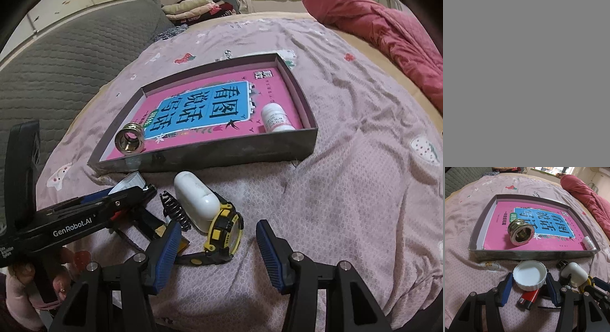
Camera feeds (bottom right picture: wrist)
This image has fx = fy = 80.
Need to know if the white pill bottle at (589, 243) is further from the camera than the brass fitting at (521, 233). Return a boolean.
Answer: True
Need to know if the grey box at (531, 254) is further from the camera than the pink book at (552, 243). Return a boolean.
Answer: False
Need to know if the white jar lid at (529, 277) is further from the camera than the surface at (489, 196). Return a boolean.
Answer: False
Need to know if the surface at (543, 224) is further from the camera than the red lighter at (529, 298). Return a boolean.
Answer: True
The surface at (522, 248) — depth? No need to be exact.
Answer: Around 6 in.
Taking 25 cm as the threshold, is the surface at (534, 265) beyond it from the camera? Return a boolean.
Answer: False
